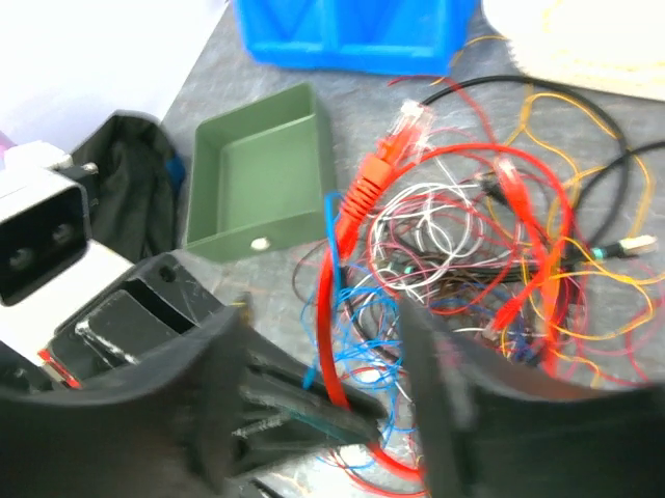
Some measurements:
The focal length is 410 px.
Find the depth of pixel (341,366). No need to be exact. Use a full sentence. The distance from the camera to pixel (341,366) is 17 inches.
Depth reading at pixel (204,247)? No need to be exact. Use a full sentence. The depth of pixel (204,247) is 19 inches.
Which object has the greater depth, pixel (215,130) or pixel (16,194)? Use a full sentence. Looking at pixel (215,130) and pixel (16,194), the one further back is pixel (215,130).
